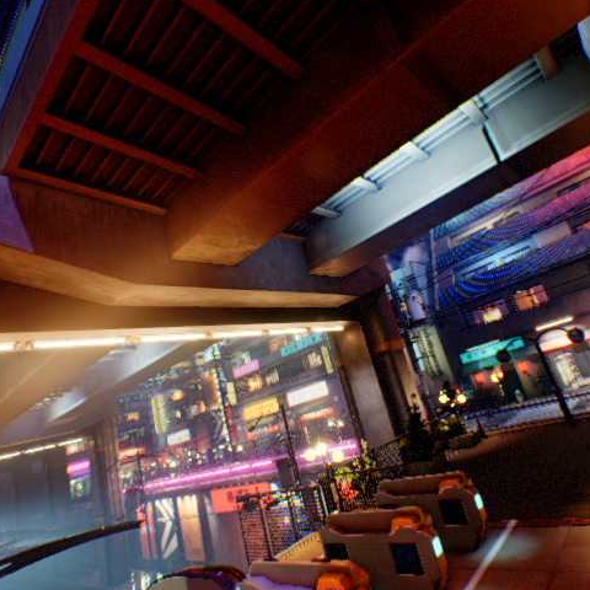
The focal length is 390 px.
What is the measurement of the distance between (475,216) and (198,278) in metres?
26.8

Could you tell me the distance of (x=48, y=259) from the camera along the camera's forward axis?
27.7 feet

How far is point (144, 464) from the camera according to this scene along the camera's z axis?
233 ft

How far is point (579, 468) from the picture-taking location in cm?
901

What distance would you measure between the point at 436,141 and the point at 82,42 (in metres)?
8.85

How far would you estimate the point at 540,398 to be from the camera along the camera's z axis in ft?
77.1

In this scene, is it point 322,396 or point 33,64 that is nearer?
point 33,64

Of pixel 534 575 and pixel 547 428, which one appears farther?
pixel 547 428

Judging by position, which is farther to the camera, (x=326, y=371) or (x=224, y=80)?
(x=326, y=371)

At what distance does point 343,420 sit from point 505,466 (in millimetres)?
24376

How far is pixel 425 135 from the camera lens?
415 inches

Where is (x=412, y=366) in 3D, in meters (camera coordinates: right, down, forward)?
(9.90, 5.96, 32.35)

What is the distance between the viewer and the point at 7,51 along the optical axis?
8.42 meters

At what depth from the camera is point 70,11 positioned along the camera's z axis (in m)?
5.92

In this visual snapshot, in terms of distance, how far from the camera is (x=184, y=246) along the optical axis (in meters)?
10.1

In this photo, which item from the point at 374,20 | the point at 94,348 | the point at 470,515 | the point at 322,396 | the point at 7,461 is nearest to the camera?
the point at 374,20

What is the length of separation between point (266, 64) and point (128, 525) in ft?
64.6

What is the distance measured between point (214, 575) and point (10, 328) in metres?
6.50

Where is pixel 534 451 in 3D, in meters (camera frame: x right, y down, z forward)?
(7.34, 4.77, 11.65)

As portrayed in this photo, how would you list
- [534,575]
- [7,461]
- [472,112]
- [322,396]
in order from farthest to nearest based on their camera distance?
[7,461], [322,396], [472,112], [534,575]

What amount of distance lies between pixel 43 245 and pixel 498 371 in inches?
1059

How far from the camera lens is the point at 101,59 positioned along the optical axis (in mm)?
6511

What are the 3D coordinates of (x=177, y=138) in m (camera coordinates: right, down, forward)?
(-2.57, -3.49, 8.85)
